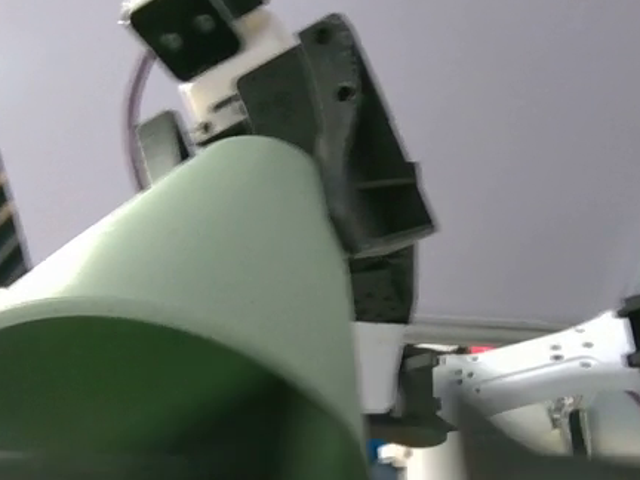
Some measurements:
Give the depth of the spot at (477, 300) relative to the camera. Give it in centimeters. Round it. 84 centimeters
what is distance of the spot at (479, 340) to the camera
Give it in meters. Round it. 0.84 meters
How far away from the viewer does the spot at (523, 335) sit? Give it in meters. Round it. 0.84 meters
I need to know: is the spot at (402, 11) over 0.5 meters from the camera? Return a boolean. True
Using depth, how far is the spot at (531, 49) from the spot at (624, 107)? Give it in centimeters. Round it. 14 centimeters
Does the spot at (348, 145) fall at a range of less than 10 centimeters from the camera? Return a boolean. False
